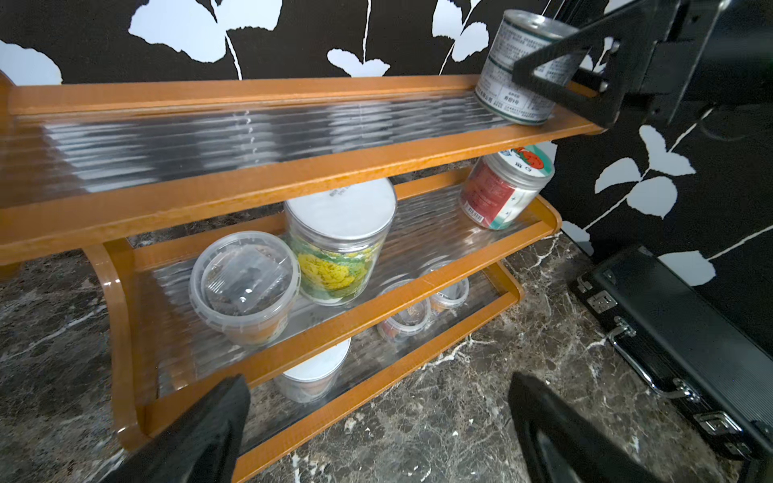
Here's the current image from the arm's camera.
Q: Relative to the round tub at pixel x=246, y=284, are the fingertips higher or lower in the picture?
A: lower
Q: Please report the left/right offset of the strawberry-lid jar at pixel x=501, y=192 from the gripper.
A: right 14.5 cm
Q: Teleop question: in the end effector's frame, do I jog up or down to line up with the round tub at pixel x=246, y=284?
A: down
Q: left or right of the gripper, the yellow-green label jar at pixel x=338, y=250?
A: left
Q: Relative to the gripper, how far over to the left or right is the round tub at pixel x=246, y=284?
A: left 9.0 cm
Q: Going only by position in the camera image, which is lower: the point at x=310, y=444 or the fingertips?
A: the point at x=310, y=444
